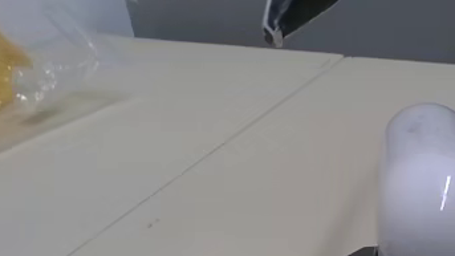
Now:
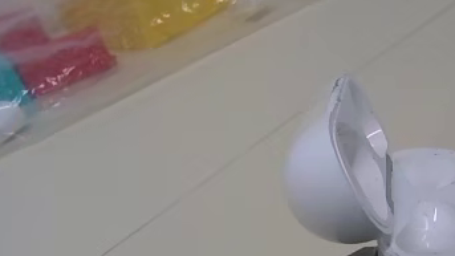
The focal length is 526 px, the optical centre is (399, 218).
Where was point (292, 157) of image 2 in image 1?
moved
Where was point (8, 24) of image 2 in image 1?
out of view
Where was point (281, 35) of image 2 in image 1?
[65, 143]
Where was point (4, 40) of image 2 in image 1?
out of view
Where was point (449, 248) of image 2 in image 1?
moved
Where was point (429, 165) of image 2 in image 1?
moved
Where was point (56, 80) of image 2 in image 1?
out of view
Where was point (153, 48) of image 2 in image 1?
out of view
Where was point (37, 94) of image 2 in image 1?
out of view
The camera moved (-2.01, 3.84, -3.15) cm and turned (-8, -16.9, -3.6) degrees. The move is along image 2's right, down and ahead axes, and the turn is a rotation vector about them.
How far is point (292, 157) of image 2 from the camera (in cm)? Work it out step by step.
In image 1: it moved, so can't triangulate
Depth by eye ≈ 8.5 cm
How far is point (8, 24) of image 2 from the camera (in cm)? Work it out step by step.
In image 1: out of view, so can't triangulate
Depth by eye ≈ 41.5 cm
